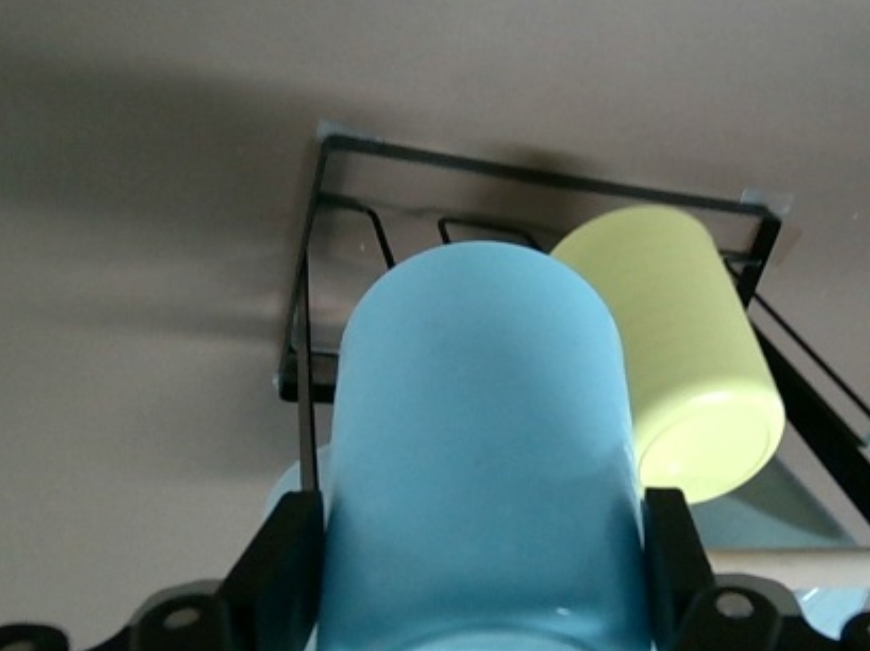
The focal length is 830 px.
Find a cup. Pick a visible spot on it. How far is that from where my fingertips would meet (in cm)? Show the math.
Where the fingertips would meet: at (484, 525), depth ≈ 16.4 cm
Cup: at (483, 528), depth ≈ 12.9 cm
Ahead = object depth - fingertip depth = 12.9 - 16.4 = -3.5 cm
Right of the fingertips ≈ 0.2 cm
Down from the fingertips ≈ -1.3 cm
Total distance = √(ahead² + right² + down²) = √((-3.5)² + 0.2² + (-1.3)²) = 3.7 cm
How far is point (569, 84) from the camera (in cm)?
36.9
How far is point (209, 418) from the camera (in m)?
0.398
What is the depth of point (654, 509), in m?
0.145
